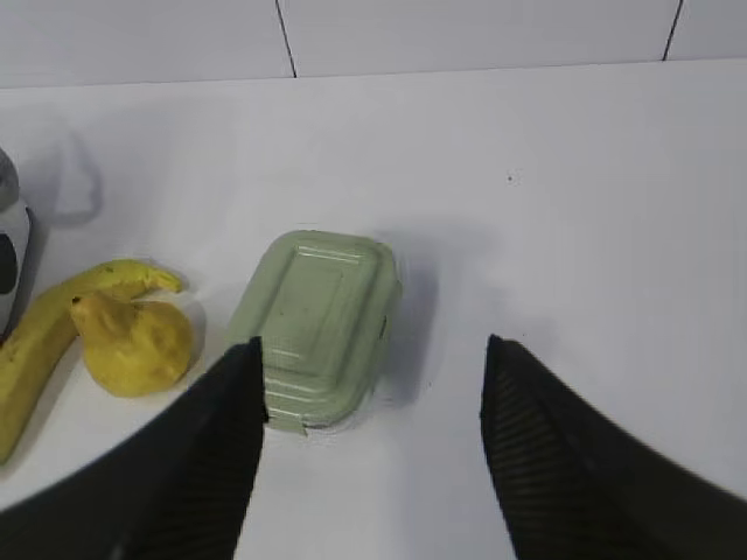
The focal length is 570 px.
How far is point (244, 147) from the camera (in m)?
0.589
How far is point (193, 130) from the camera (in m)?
0.615
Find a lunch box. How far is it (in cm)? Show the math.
Pixel: (318, 321)
Edges: (281, 429), (337, 234)
Size in pixels = sqrt((337 - 281)**2 + (429 - 234)**2) = 203 px
Actual size ~ 14.6 cm
Depth = focal length * actual size / size in pixels = 570 * 14.6 / 203 = 41.0 cm
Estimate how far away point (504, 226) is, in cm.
48.8
